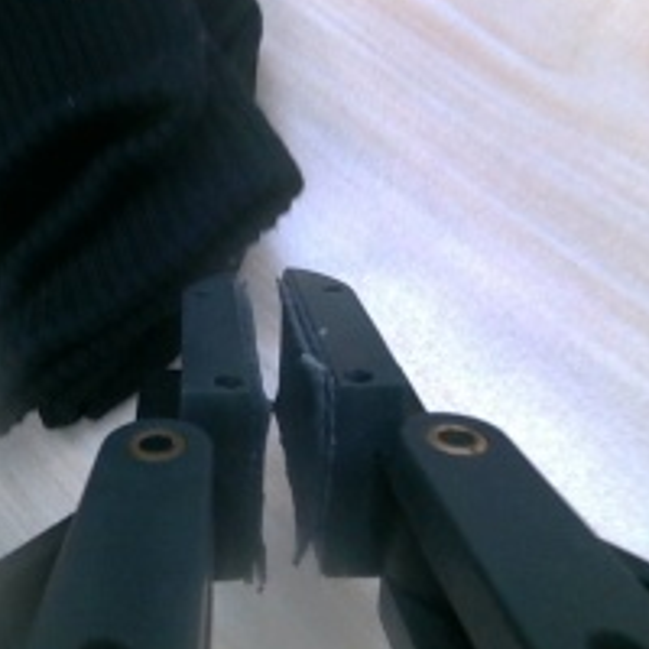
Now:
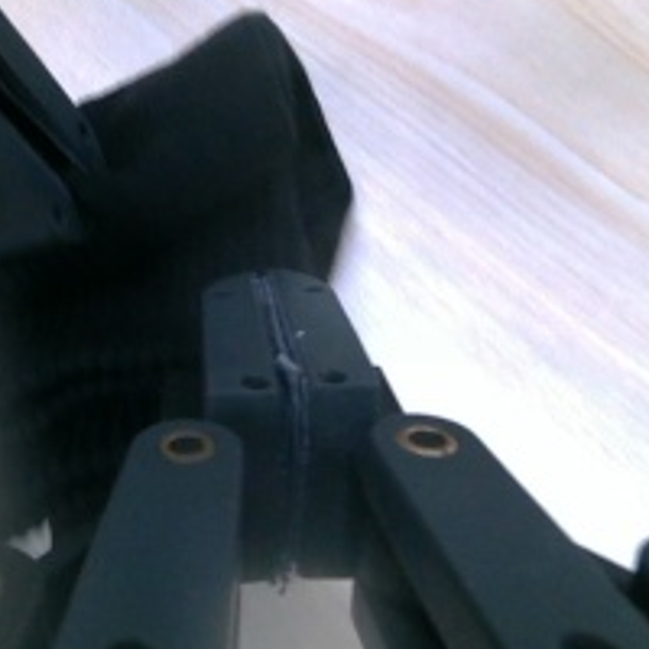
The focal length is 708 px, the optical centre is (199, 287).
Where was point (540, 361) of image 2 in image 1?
[443, 231]
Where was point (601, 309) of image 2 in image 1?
[505, 178]
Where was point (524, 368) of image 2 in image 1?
[426, 238]
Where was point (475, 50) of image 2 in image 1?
out of view
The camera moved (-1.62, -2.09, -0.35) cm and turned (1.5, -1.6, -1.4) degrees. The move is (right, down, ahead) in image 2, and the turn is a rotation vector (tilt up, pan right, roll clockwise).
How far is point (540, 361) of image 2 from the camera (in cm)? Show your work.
Same point in image 1: (443, 231)
Lens distortion: small
Corrected for the turn = (443, 231) rotated by (-1.5, 1.6, 1.4) degrees = (466, 255)
Parallax in y = 255 - 361 = -106 px
Pixels from centre = 255 - 287 = -32 px
Depth = (focal length × move down - pixels from centre × move ahead) / parallax = (708 × (-2.09) - (-32) × (-0.35)) / (-106) = (-1479.72 - 11.2) / (-106) = -1490.92 / (-106) = 14.1 cm
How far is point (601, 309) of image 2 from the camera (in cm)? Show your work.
Same point in image 1: (505, 178)
Lens distortion: small
Corrected for the turn = (505, 178) rotated by (-1.5, 1.6, 1.4) degrees = (530, 203)
Parallax in y = 203 - 309 = -106 px
Pixels from centre = 203 - 287 = -84 px
Depth = (focal length × move down - pixels from centre × move ahead) / parallax = (708 × (-2.09) - (-84) × (-0.35)) / (-106) = (-1479.72 - 29.4) / (-106) = -1509.12 / (-106) = 14.2 cm
